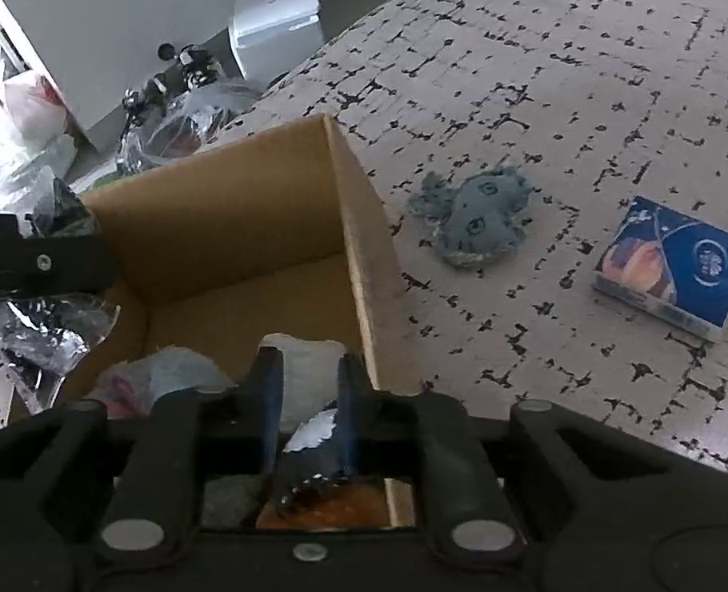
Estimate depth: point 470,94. Point 470,94 sits about 38.4cm away.
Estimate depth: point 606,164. Point 606,164 sits about 32.6cm away.
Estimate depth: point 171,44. Point 171,44 sits about 125.0cm away.
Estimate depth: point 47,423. Point 47,423 sits about 8.1cm away.
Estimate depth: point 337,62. Point 337,62 sits about 43.2cm away.
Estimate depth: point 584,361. Point 584,361 sits about 26.7cm away.
